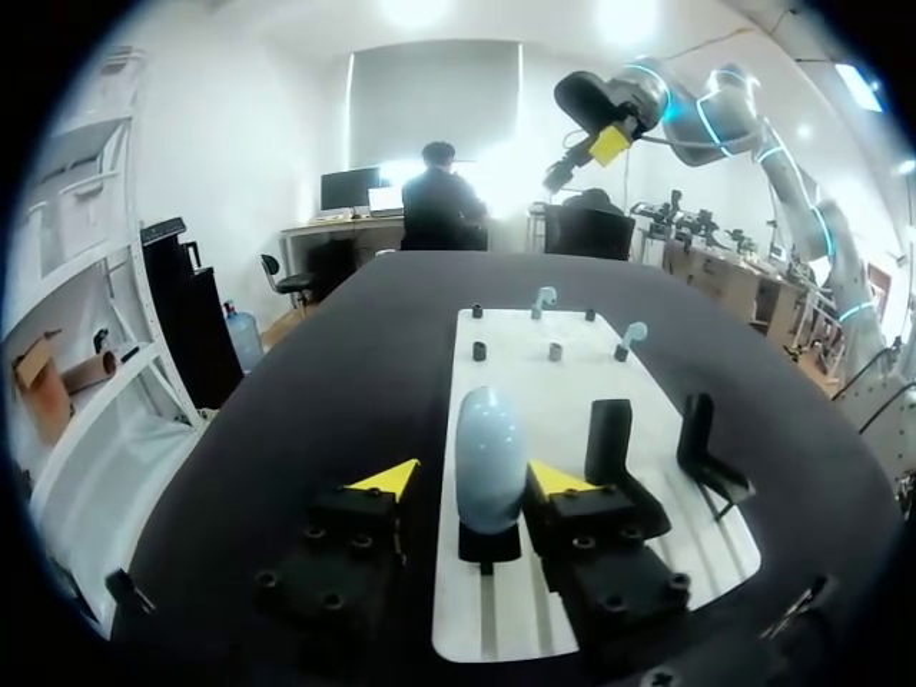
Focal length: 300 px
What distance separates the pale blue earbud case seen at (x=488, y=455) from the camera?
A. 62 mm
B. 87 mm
B. 87 mm
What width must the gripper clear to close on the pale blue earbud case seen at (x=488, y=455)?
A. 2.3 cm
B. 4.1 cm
A. 2.3 cm
